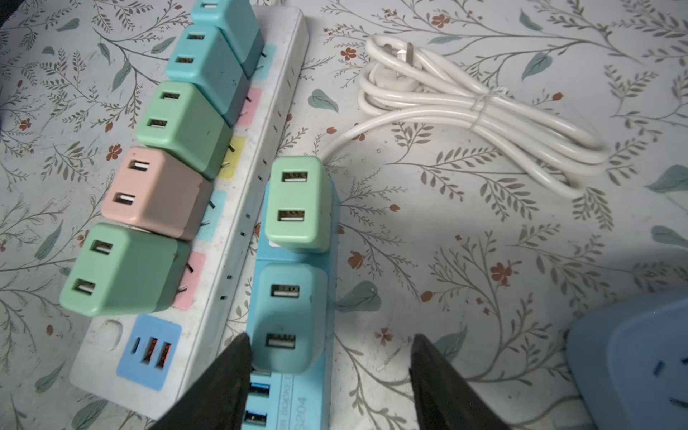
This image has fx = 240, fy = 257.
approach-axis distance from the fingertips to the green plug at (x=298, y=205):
3.9 centimetres.
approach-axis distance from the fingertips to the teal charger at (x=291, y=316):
0.9 centimetres.
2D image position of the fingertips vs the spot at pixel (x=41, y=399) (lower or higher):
Higher.
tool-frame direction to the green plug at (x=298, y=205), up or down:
Up.
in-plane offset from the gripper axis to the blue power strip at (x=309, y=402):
1.1 centimetres to the left and 5.6 centimetres down.
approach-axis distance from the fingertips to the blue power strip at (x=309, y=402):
1.0 centimetres.
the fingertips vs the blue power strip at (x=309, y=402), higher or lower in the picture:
Higher.
